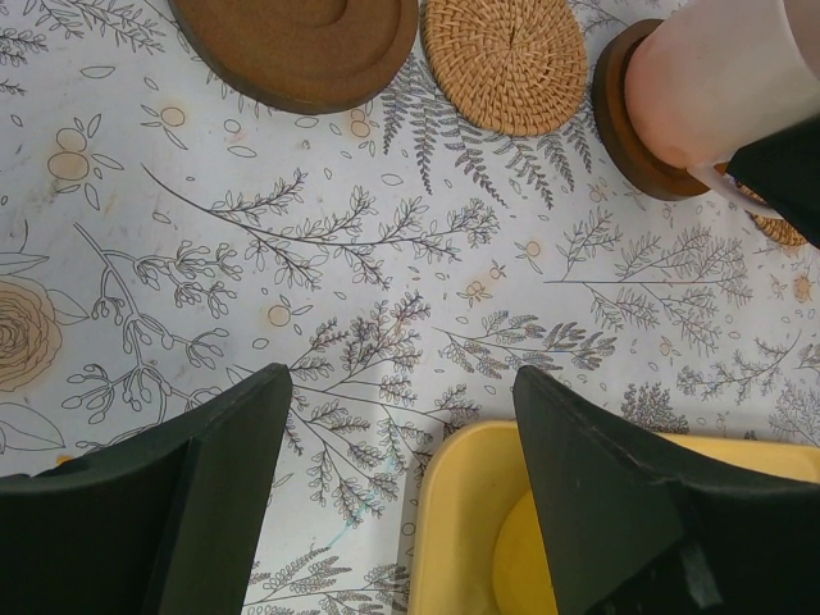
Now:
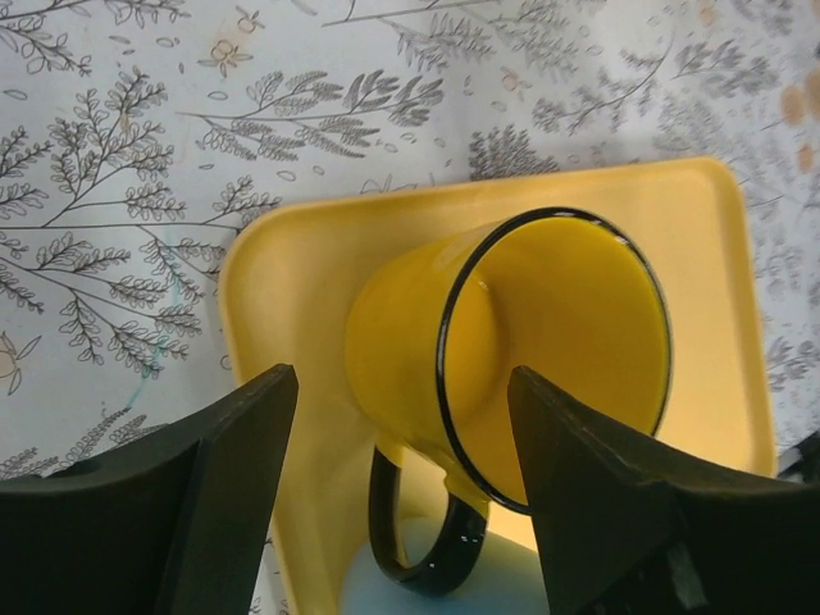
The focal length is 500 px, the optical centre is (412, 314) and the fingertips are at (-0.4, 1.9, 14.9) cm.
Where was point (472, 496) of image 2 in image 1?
out of view
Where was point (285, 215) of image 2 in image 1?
[487, 428]
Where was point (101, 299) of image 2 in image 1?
[340, 455]
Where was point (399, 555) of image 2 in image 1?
out of view
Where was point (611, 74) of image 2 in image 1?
[744, 357]
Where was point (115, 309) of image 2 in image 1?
[347, 465]
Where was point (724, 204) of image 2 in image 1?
out of view
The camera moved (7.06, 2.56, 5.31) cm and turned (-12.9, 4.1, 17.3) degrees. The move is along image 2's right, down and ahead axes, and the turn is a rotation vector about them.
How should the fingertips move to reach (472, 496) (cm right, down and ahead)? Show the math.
Match in image 1: out of view, so can't triangulate
Estimated depth: about 13.8 cm
Right of the camera = (x - centre x) * depth / focal length = (472 - 412) * 13.8 / 500 = 1.7 cm
Down from the camera = (y - centre y) * depth / focal length = (496 - 314) * 13.8 / 500 = 5.0 cm
From the fingertips = (right, down, depth) - fingertips = (1.7, 5.0, 13.8) - (-0.4, 1.9, 14.9) = (2.1, 3.1, -1.1) cm
If I closed now, would that point be between the fingertips? maybe
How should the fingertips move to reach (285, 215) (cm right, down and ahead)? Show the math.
Match in image 1: (487, 428)
Lens distortion: small
Corrected for the turn = (487, 428) rotated by (12.9, -4.1, -17.3) degrees = (463, 293)
Parallax in x = 463 - 285 = 178 px
Pixels from centre = 463 - 412 = 51 px
Depth = (focal length * move right - pixels from centre * move ahead) / parallax = (500 * 7.06 - 51 * 5.31) / 178 = (3530 - 270.81) / 178 = 3259.19 / 178 = 18.3 cm
Right of the camera = (x - centre x) * depth / focal length = (285 - 412) * 18.3 / 500 = -4.6 cm
Down from the camera = (y - centre y) * depth / focal length = (215 - 314) * 18.3 / 500 = -3.6 cm
From the fingertips = (right, down, depth) - fingertips = (-4.6, -3.6, 18.3) - (-0.4, 1.9, 14.9) = (-4.2, -5.5, 3.4) cm
If I closed now, would that point be between the fingertips? no
